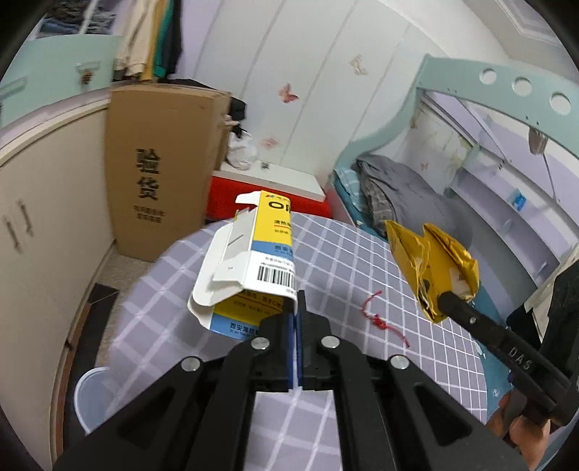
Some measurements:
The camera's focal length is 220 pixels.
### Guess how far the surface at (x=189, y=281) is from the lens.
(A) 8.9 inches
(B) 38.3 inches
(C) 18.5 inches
A

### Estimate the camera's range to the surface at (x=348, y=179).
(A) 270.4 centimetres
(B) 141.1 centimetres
B

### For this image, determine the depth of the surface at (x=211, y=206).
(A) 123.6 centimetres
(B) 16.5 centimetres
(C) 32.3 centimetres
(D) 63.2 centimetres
A

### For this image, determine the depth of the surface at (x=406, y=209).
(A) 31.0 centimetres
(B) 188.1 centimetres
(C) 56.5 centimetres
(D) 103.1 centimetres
D

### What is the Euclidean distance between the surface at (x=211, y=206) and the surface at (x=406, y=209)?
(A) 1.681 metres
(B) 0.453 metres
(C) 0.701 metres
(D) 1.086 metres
D

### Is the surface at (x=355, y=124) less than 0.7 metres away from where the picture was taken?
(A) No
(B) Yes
A

